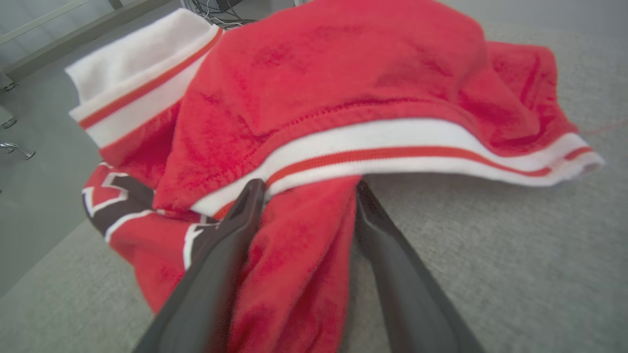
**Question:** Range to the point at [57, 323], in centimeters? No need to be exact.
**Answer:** ~12 cm

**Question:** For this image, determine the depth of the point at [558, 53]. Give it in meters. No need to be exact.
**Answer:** ~0.16 m

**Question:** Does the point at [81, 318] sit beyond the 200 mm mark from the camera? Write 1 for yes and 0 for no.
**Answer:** 0

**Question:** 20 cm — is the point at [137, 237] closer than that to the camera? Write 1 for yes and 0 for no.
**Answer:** 1

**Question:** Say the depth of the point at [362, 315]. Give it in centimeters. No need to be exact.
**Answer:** ~8 cm

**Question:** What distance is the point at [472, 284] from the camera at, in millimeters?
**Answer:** ~80 mm

